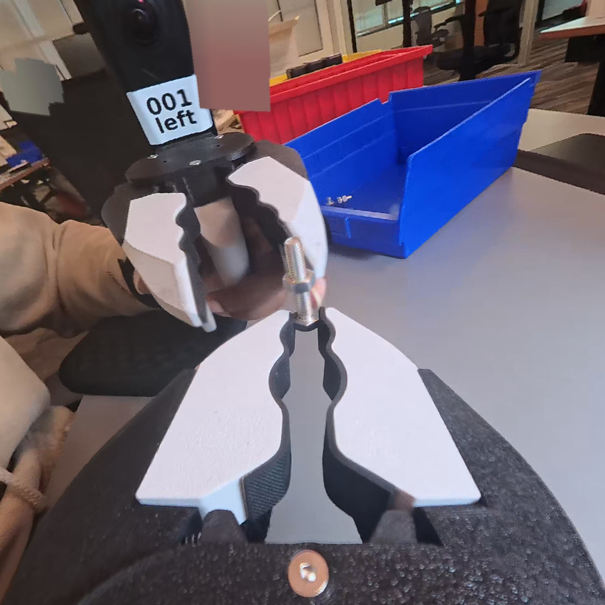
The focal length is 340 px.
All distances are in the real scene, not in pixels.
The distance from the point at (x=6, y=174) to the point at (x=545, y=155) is 4.02 metres.
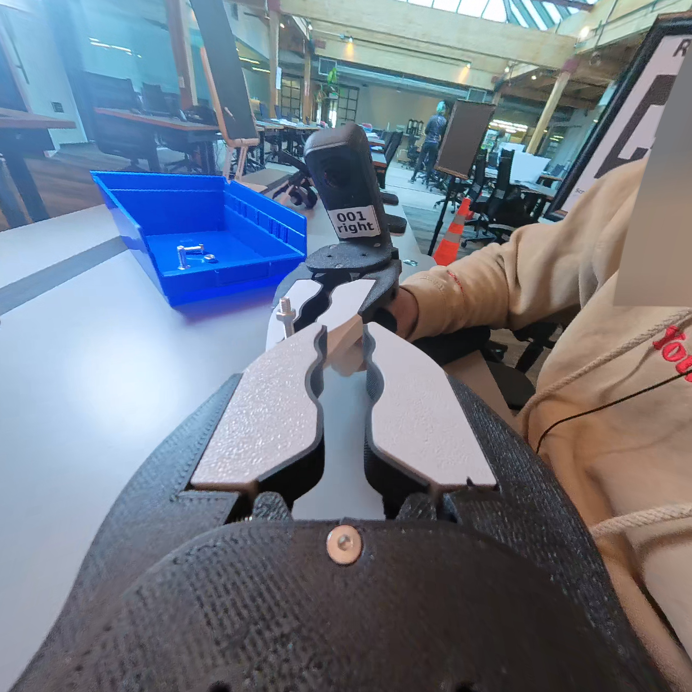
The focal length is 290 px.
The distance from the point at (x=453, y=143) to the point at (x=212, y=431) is 1.94 metres.
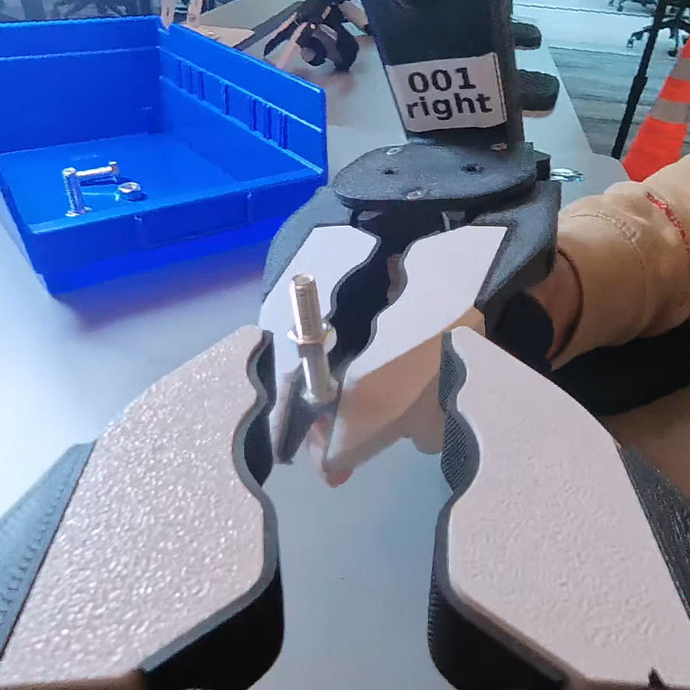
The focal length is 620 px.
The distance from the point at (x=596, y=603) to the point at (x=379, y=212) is 0.17 metres.
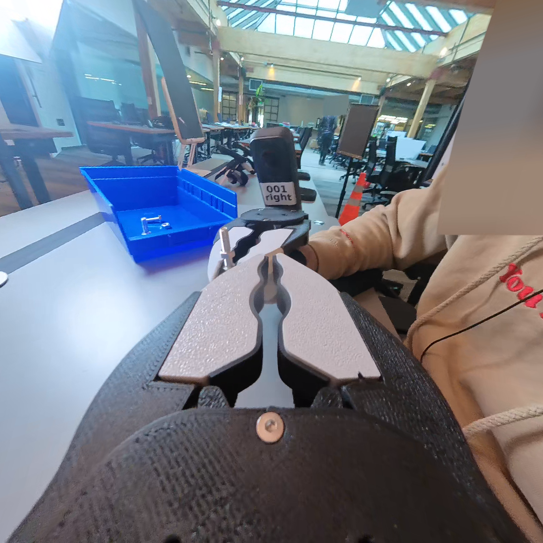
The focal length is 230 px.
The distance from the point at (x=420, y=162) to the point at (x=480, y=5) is 2.55 metres.
